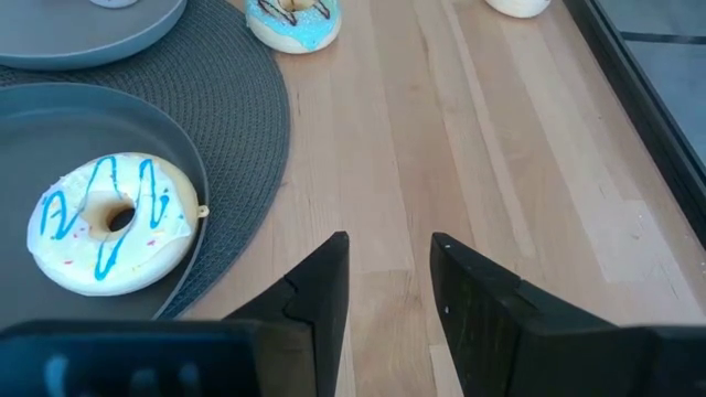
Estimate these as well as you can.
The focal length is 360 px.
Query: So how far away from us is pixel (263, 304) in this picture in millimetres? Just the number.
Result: 64
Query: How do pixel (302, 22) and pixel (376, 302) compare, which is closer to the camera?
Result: pixel (376, 302)
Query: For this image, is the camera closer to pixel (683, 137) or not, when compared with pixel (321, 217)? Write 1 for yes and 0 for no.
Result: 0
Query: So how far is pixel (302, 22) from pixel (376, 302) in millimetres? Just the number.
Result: 228
